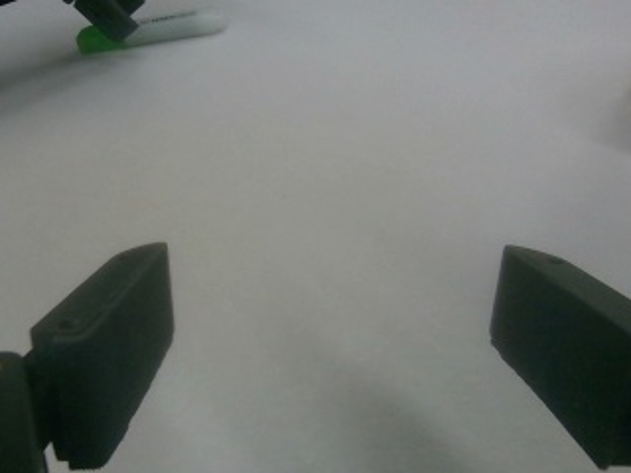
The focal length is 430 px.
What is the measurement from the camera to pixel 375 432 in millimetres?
140

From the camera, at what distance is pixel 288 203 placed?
0.682 feet

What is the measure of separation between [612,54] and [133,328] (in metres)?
0.322

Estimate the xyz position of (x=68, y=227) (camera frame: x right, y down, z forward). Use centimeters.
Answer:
(-12.3, -0.4, 20.6)

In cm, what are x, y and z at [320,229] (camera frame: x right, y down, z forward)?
(0.2, -0.3, 19.6)

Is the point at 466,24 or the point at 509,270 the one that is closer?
the point at 509,270

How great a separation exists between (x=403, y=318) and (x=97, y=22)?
29.5 centimetres

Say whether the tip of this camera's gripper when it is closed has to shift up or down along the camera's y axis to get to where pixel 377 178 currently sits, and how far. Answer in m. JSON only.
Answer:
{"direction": "up", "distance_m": 0.035}

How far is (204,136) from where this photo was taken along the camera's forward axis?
0.812ft

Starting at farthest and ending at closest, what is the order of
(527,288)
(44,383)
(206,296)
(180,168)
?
1. (180,168)
2. (206,296)
3. (527,288)
4. (44,383)

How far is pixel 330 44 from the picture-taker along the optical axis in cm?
30.9

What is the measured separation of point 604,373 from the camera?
72 millimetres

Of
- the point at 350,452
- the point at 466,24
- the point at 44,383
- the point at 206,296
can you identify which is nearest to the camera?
the point at 44,383

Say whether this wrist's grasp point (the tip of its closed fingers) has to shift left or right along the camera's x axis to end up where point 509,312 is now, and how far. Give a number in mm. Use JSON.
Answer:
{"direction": "right", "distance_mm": 39}

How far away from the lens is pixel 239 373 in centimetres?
15.4

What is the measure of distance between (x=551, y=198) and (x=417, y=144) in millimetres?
69

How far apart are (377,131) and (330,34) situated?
0.399ft

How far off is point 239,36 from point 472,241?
0.244 metres

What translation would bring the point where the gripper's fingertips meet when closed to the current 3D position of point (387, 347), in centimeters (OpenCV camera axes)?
(2.3, 3.4, 4.5)

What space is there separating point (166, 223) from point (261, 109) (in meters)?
0.099

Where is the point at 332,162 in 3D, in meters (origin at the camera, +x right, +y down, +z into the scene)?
(0.008, -0.039, 0.225)

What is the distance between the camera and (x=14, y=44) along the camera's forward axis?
349 millimetres

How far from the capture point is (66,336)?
6.1 centimetres

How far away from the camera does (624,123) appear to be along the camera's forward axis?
23.1 centimetres

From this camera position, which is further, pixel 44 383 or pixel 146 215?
pixel 146 215

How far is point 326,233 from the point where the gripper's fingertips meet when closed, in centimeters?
8.2

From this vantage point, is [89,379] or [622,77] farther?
[622,77]
